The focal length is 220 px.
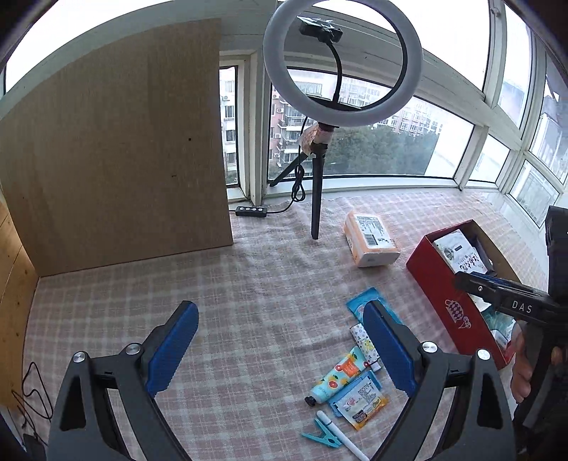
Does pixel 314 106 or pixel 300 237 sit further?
pixel 300 237

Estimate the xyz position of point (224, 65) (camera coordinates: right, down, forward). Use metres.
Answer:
(-0.103, -0.320, 0.295)

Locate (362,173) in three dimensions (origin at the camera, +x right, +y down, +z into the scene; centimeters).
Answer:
(24.7, -20.3, 60.9)

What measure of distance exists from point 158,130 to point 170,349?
31.7 cm

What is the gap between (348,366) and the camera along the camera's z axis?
0.263 metres

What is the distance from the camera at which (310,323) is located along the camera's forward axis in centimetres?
32.0

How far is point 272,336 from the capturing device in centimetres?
30.0

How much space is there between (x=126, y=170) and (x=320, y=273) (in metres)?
0.382

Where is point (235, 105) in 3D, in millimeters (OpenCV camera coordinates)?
(-91, -271, 375)

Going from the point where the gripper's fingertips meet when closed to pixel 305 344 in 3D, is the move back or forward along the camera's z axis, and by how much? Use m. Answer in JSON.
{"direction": "forward", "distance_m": 0.161}

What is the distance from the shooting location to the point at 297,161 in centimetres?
43.4

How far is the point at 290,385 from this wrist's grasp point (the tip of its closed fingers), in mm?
202

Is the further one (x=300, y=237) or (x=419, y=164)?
(x=419, y=164)

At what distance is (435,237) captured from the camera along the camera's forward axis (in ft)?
1.158

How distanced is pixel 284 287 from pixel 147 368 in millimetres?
311

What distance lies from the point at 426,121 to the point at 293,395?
793 mm

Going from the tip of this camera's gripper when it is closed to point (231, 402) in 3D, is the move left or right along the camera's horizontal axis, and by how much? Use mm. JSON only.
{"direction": "left", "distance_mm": 65}

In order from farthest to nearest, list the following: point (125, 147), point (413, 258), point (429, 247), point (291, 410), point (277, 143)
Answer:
point (277, 143), point (413, 258), point (429, 247), point (125, 147), point (291, 410)

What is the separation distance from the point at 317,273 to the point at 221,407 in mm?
273

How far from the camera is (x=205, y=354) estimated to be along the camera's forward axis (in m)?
0.271

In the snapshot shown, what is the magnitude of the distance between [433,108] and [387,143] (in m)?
0.227

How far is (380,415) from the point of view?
0.692ft

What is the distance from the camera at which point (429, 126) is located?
1.723 ft

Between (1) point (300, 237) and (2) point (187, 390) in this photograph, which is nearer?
(2) point (187, 390)

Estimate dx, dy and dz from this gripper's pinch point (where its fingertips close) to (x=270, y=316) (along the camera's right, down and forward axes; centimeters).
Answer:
(-1.6, 8.2, 19.2)

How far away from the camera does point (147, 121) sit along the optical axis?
250mm

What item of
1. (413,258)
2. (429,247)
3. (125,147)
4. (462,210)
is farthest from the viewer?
(462,210)
